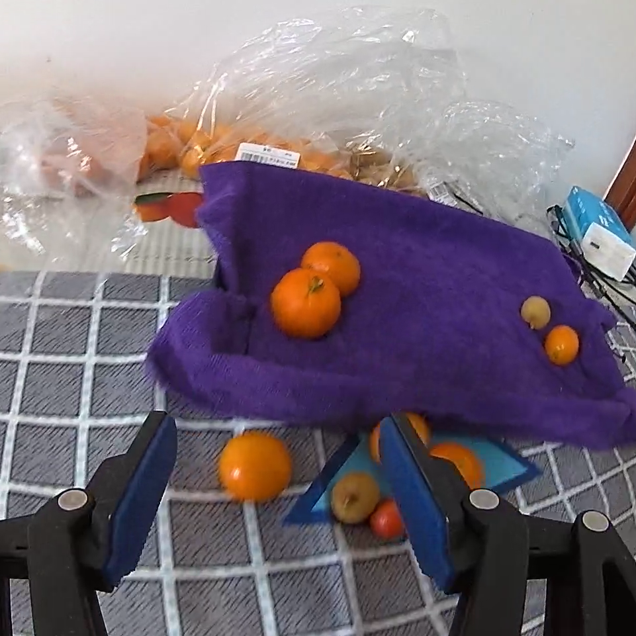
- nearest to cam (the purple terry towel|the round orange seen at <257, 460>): the round orange
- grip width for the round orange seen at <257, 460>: 0.03m
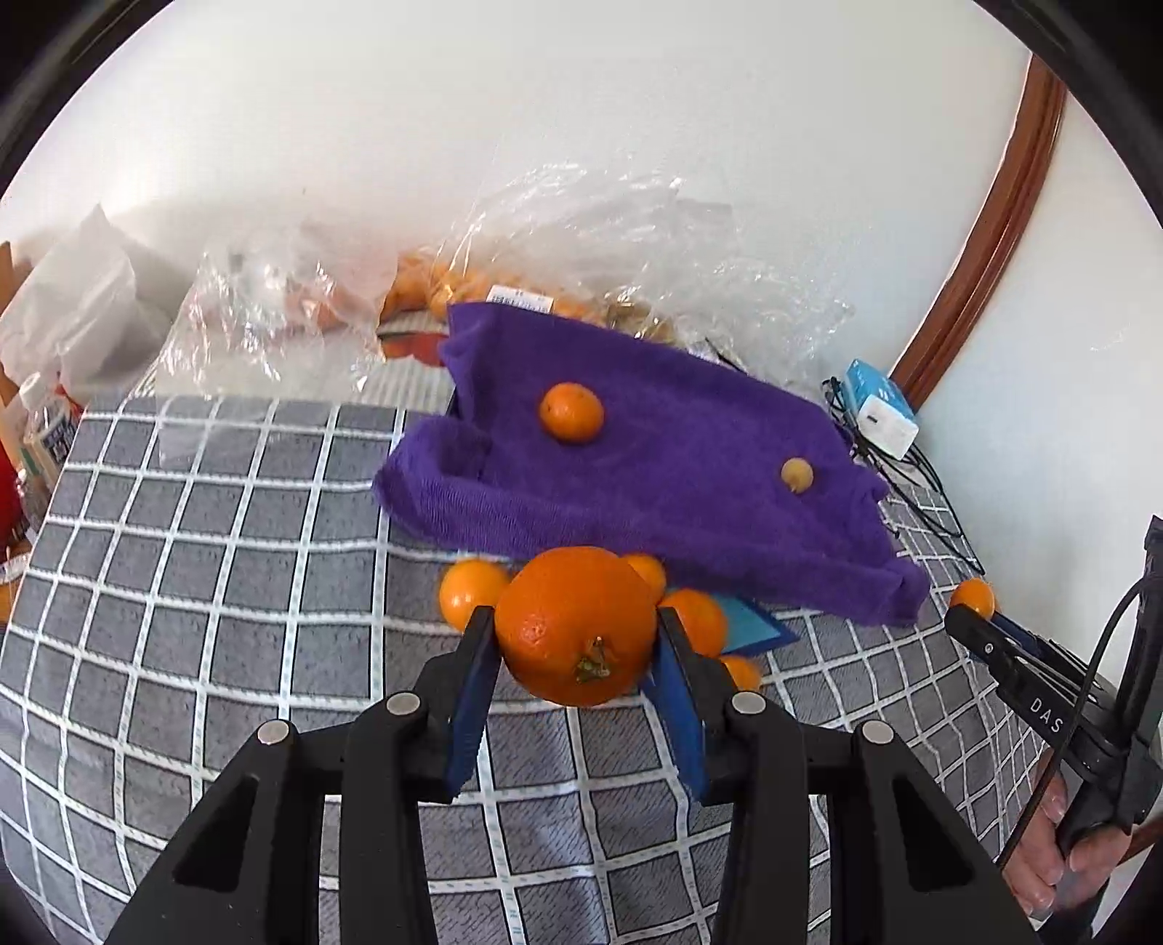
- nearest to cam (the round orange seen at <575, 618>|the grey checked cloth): the round orange
